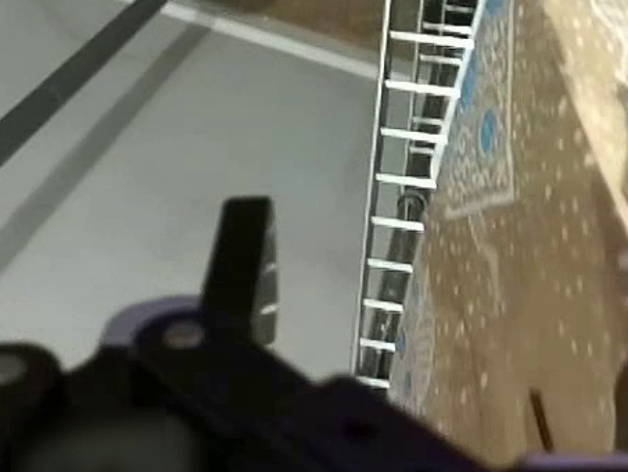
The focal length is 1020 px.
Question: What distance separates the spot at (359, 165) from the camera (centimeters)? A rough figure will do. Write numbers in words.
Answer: One hundred twenty-nine centimetres

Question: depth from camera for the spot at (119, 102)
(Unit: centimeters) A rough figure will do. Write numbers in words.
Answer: One hundred twenty-seven centimetres

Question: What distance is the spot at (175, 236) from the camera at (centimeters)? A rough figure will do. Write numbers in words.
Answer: One hundred five centimetres

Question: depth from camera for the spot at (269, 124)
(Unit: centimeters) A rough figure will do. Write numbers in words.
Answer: One hundred thirty-two centimetres

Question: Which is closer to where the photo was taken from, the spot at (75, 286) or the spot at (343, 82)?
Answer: The spot at (75, 286)

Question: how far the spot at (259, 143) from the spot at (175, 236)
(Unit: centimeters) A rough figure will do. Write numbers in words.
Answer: Twenty-six centimetres

